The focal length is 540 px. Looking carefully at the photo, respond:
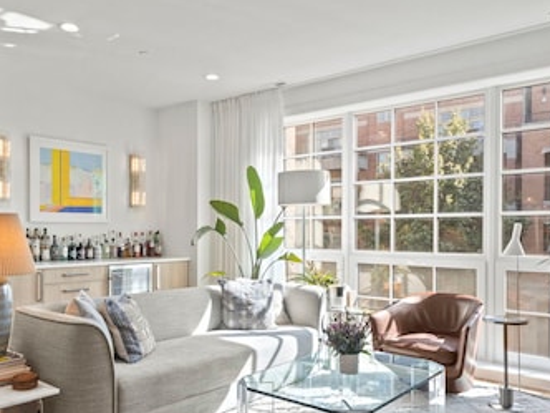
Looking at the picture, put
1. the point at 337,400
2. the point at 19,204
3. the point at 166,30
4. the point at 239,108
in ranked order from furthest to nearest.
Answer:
the point at 239,108, the point at 19,204, the point at 166,30, the point at 337,400

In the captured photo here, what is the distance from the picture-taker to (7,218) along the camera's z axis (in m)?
2.63

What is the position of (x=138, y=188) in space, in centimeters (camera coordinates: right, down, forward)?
(-156, -20, 604)

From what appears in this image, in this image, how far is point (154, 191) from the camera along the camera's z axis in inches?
247

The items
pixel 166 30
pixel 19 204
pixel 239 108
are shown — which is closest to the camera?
pixel 166 30

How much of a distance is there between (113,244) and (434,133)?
3.41 meters

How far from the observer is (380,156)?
5.34 m

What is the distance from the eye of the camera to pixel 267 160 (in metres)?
5.71

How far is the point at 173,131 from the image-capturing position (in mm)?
6252

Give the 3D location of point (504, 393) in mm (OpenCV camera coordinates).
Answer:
(1512, 1252, 3657)

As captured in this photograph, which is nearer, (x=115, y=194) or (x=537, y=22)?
(x=537, y=22)

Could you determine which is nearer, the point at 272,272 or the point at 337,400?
the point at 337,400

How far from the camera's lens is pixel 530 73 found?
438cm

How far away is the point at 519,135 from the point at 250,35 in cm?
229

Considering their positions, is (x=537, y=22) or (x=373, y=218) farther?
(x=373, y=218)

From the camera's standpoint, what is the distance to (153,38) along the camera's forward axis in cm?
421

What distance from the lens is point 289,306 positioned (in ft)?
14.8

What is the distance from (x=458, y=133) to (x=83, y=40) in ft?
10.5

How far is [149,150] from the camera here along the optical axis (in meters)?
6.29

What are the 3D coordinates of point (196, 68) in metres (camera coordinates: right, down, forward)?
(-0.73, -1.23, 4.97)

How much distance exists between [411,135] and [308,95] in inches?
43.1

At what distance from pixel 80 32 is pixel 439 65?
2894 mm

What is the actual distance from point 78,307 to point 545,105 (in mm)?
3807
